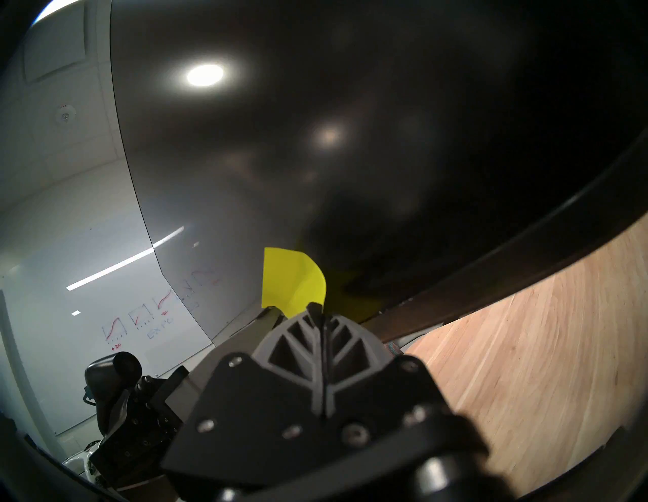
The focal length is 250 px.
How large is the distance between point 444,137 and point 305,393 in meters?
0.079

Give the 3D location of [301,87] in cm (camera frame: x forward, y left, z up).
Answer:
(8.4, 0.7, 5.7)

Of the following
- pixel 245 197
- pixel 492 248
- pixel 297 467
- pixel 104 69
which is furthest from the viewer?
pixel 104 69

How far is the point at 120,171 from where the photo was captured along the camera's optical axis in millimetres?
1955

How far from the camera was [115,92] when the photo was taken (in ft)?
0.752

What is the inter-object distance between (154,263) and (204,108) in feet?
6.525

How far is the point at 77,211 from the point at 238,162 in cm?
244.8

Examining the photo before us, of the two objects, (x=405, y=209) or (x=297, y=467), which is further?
(x=405, y=209)

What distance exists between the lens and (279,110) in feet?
0.314

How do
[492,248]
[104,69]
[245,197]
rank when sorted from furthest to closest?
[104,69] > [245,197] > [492,248]

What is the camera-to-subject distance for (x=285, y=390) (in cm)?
6.5

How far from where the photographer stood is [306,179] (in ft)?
0.342

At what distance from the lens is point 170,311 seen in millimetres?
1614

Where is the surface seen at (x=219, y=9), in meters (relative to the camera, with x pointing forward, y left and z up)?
(0.084, 0.043, 0.100)

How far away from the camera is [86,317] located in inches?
54.04

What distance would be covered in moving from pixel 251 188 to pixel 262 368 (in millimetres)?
96

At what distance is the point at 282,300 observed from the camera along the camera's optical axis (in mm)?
158

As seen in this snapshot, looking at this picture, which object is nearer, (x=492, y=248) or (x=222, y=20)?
(x=492, y=248)

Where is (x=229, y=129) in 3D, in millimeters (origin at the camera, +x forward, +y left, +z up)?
(124, 48, 61)

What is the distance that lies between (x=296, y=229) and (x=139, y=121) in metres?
0.217

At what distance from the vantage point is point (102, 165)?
1907 millimetres

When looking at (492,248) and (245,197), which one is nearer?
(492,248)
